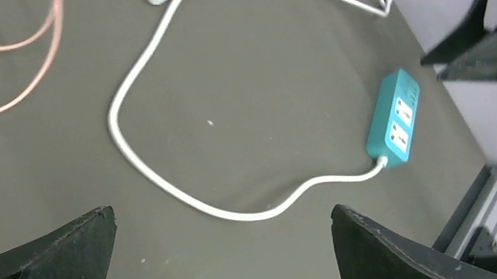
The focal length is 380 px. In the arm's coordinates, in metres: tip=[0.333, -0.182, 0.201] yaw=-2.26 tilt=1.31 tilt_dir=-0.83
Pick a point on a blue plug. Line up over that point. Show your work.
Blue plug: pixel (390, 137)
Spot straight below the gripper: (111, 270)
Offset right in the image ≈ 0.341 m
Offset up in the image ≈ 0.194 m
Image right, in the arm's axes = (cos(yaw), sin(yaw)) = (cos(-2.26), sin(-2.26)) = (-0.636, -0.772)
Image up, in the arm's axes = (-sin(yaw), cos(yaw)) = (0.772, -0.636)
Move = offset right × image right + offset up × image up = 0.341 × (-0.636, -0.772) + 0.194 × (0.772, -0.636) = (-0.067, -0.387) m
Target = tip + move = (0.333, -0.182) + (-0.067, -0.387) = (0.266, -0.569) m
Distance to move = √((-0.067)² + (-0.387)²) = 0.393 m
Already lined up (within 0.02 m)? 0.393 ≥ 0.02, so no
